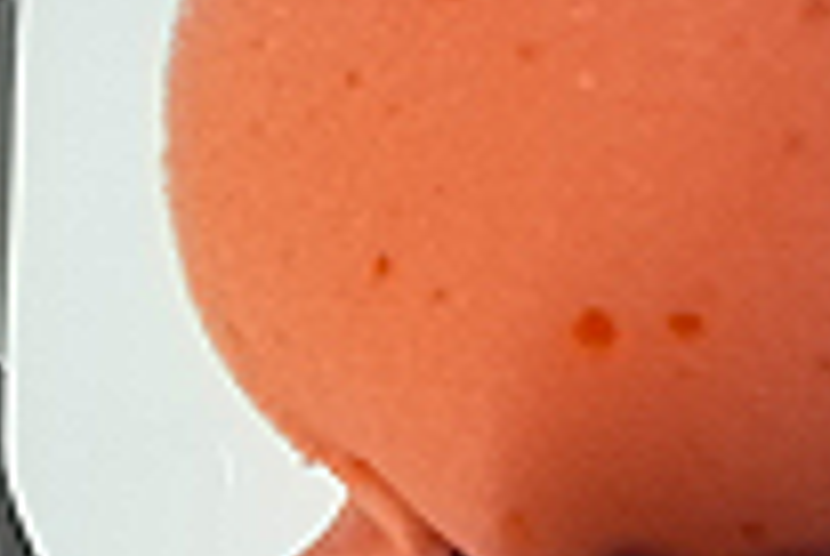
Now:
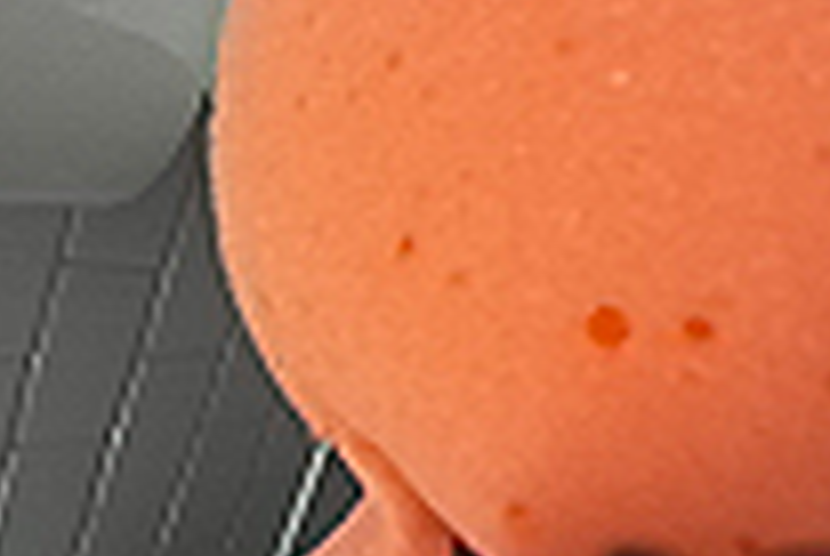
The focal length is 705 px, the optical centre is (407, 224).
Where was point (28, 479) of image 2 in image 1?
out of view
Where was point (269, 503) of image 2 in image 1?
out of view
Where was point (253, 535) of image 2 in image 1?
out of view
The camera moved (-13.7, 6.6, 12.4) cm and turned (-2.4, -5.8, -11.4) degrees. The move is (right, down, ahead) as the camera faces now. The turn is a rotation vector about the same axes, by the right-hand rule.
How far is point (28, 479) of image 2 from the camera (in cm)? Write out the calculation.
Match in image 1: out of view, so can't triangulate
Depth ≈ 55.3 cm
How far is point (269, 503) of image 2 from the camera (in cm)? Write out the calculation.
Match in image 1: out of view, so can't triangulate
Depth ≈ 74.7 cm
